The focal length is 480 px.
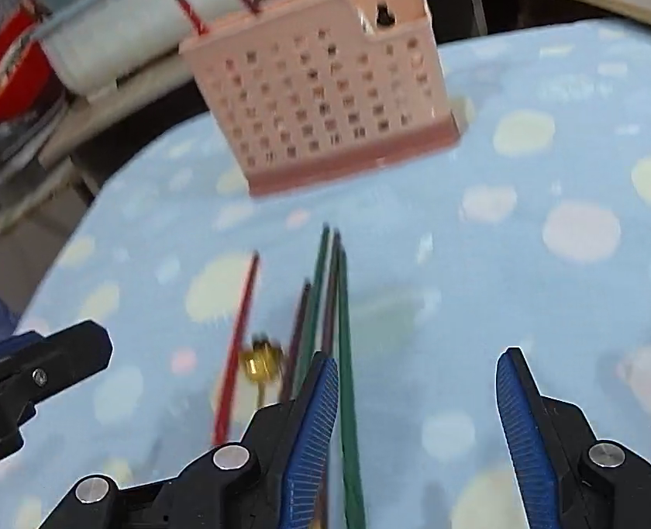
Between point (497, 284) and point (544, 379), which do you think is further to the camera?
point (497, 284)

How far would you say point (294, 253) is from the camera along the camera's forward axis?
340 mm

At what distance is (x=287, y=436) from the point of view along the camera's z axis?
9.2cm

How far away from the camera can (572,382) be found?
19.4cm

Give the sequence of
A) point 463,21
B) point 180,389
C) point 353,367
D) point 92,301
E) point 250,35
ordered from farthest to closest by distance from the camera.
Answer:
point 463,21 > point 92,301 > point 250,35 > point 180,389 > point 353,367

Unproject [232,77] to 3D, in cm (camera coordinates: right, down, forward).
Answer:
(-7.4, -13.9, 34.1)

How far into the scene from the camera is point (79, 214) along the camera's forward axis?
31.63 inches

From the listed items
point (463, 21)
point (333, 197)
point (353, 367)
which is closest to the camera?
point (353, 367)

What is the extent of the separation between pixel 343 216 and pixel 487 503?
0.744ft

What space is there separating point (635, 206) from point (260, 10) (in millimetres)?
317

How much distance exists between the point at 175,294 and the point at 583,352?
0.284m

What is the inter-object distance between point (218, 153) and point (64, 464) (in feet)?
1.170

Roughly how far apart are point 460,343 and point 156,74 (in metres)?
0.677

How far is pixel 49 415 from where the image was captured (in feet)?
1.044

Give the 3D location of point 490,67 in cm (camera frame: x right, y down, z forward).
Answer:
(16.4, -20.4, 44.5)

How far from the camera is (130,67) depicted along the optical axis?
738 mm

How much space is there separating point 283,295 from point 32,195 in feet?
2.471

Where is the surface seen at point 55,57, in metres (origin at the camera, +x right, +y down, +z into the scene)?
(-0.484, -0.341, 0.679)

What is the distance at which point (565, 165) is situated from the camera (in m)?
0.299

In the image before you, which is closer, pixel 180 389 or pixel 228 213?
pixel 180 389

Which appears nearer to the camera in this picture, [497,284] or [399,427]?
[399,427]

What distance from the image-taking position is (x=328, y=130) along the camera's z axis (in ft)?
1.192

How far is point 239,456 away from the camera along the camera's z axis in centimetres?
8.2
